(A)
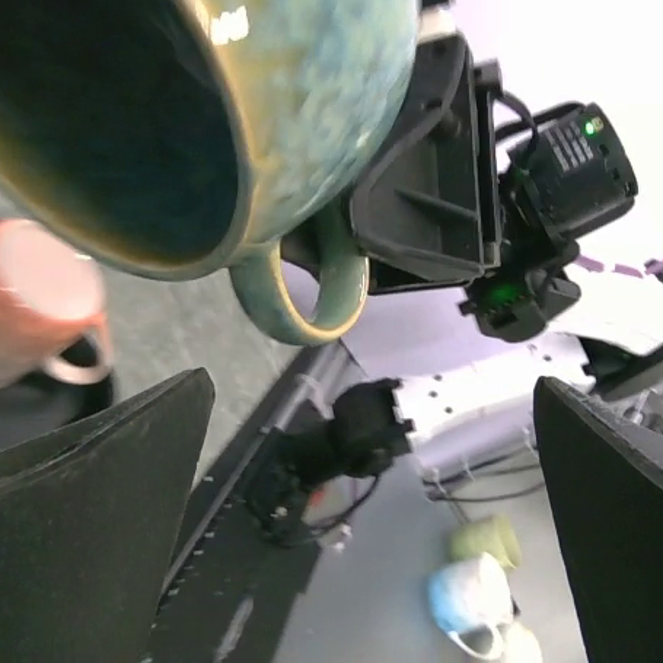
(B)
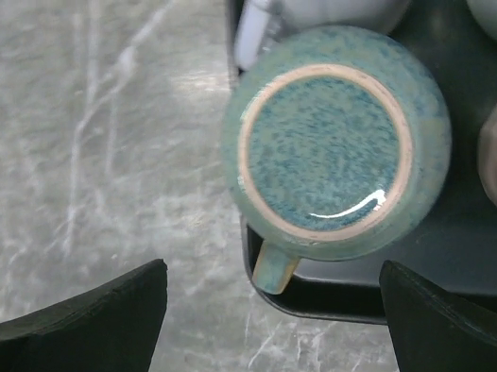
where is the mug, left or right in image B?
right
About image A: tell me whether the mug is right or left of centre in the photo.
left
